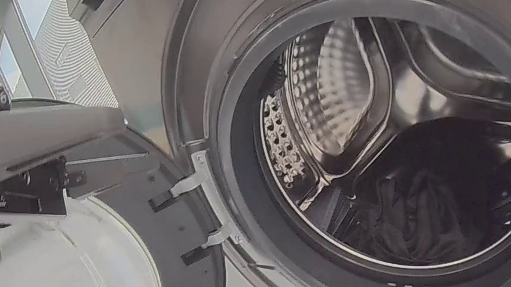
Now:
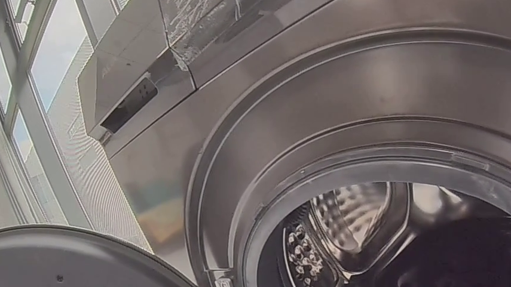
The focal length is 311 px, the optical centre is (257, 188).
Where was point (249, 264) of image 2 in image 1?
[222, 125]
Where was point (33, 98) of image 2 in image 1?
[17, 20]
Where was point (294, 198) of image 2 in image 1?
[265, 46]
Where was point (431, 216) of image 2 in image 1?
[413, 117]
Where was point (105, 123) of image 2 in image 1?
[86, 0]
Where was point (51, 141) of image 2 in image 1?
[38, 63]
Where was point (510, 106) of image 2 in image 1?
out of view
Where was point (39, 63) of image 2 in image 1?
out of view
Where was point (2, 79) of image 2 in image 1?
out of view
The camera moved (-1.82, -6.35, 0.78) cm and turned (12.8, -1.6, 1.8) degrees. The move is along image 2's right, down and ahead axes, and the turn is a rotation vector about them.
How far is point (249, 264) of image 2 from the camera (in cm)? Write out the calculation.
Match in image 1: (222, 125)
Lens distortion: small
Corrected for the turn = (222, 125) rotated by (-12.8, 1.6, -1.8) degrees = (231, 196)
Disparity in y = 196 - 264 = -68 px
Pixels from centre = 196 - 188 = 8 px
Depth = (focal length * move down - pixels from centre * move ahead) / disparity = (311 * (-6.35) - 8 * 0.78) / (-68) = (-1974.85 - 6.24) / (-68) = -1981.09 / (-68) = 29.1 cm
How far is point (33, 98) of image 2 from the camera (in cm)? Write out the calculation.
Match in image 1: (17, 20)
Lens distortion: too large to triangulate
Depth ~ 214.2 cm
